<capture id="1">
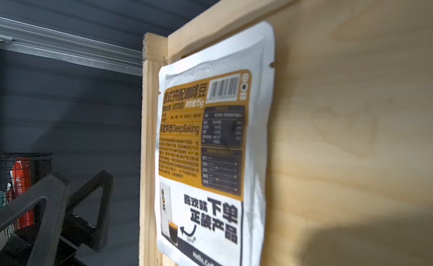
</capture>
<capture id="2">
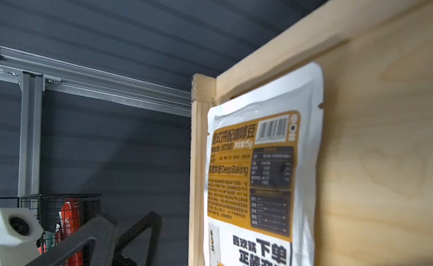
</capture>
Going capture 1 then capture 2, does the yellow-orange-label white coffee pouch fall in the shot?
Yes.
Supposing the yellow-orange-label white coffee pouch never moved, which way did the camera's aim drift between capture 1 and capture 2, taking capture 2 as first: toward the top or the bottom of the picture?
The bottom.
